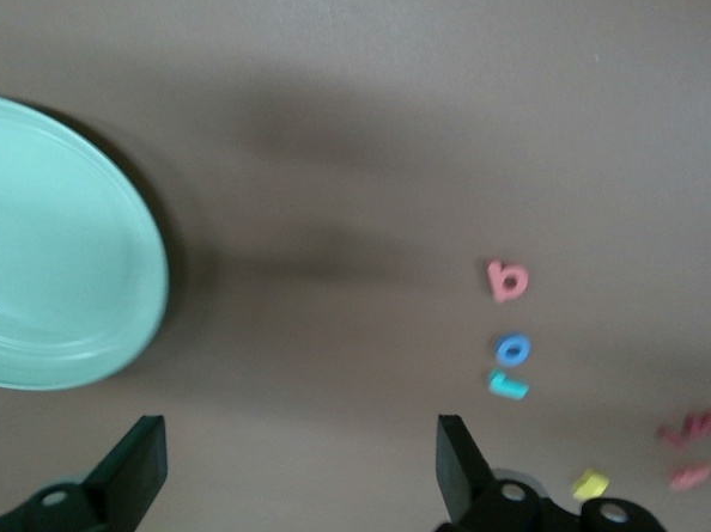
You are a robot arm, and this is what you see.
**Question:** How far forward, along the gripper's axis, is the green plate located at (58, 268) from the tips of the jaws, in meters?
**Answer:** approx. 0.154 meters

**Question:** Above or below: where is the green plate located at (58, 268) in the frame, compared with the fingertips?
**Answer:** above

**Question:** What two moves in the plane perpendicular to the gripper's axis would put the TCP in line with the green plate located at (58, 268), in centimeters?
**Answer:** left by 17.7 centimeters; up by 3.6 centimeters

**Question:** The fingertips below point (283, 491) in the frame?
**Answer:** no

